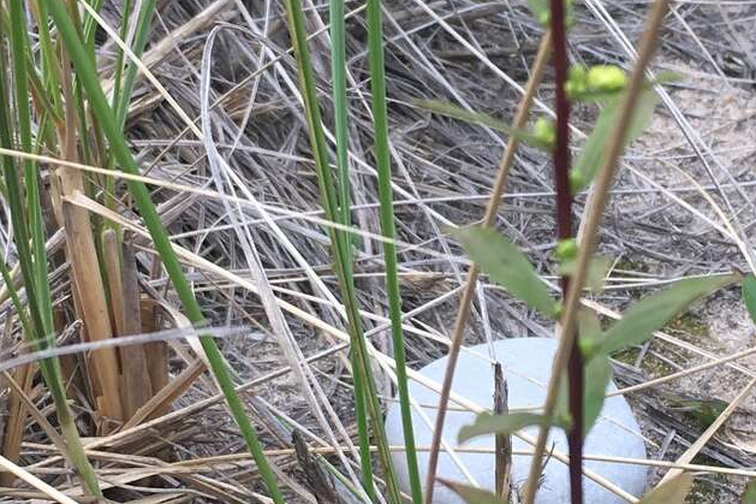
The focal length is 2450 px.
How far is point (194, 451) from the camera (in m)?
0.71
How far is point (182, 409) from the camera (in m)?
0.70
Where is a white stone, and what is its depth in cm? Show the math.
Pixel: (478, 456)
Opposite edges: (382, 399), (643, 491)
Apparent size = √((643 − 382)² + (491 − 399)²) = 277 px
Real size ≈ 8.1 cm
Distance = focal length × real size / apparent size = 2450 × 8.1 / 277 = 71.6 cm
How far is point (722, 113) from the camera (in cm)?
92.3
